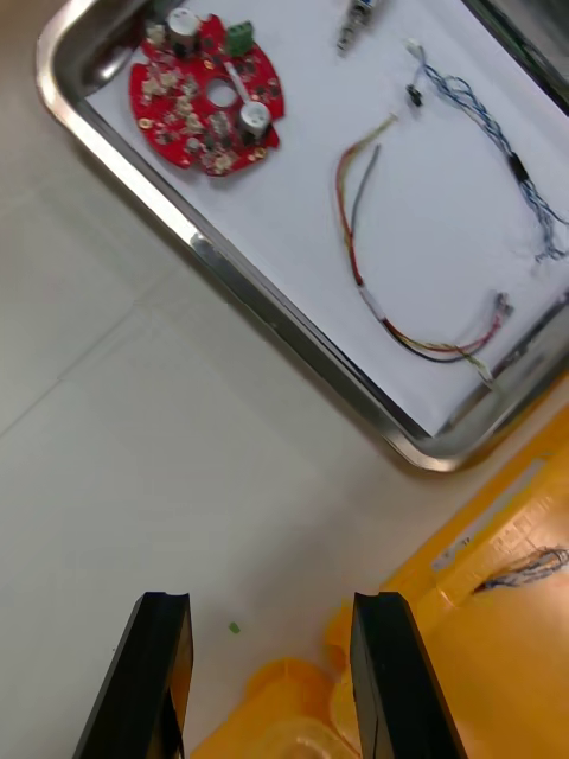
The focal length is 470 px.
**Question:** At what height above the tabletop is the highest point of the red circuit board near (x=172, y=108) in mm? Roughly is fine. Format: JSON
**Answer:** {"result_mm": 17}

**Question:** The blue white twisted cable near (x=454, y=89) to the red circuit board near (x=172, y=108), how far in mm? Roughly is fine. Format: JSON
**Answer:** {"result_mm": 178}

